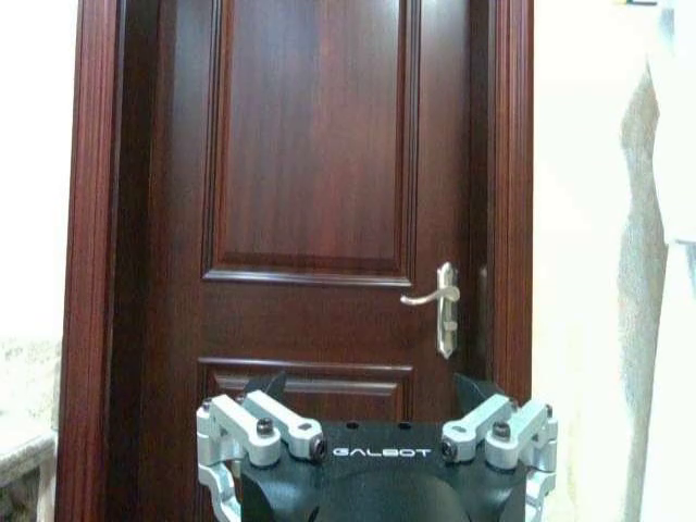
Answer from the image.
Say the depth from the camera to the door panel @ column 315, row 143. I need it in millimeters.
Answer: 755
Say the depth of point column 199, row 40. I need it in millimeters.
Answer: 753
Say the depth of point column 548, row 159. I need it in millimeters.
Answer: 668
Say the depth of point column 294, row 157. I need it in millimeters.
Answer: 754
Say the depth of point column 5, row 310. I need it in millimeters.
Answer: 679
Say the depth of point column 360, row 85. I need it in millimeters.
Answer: 757
